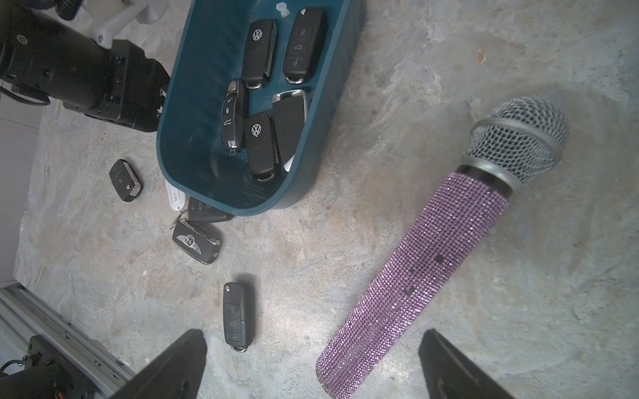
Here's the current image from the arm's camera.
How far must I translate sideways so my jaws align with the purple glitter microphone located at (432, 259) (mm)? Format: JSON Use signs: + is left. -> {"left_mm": -81}
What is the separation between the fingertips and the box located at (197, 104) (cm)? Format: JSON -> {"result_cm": 26.3}
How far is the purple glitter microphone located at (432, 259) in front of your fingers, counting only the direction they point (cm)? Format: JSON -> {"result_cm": 6.0}
